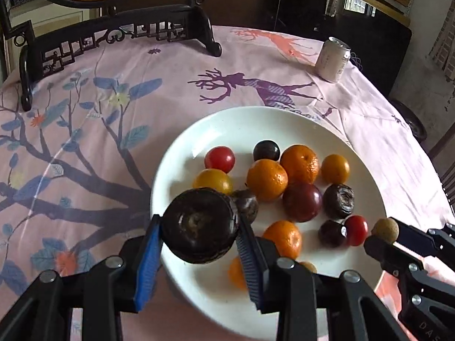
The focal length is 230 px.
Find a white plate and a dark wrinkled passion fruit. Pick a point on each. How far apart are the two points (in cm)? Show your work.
White plate: at (183, 145), depth ≈ 22.7 cm
Dark wrinkled passion fruit: at (199, 230), depth ≈ 10.7 cm
Offset across the image ≈ 5.2 cm
Depth offset = 22.7 - 10.7 = 12.0 cm
Total distance = √(offset across the image² + depth offset²) = √(5.2² + 12.0²) = 13.1 cm
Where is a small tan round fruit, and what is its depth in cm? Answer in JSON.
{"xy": [385, 230], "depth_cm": 12.3}
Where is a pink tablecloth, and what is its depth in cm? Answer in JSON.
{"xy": [69, 156], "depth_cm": 24.7}
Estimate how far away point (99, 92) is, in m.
0.32
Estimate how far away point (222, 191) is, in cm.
19.4
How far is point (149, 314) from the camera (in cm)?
15.4
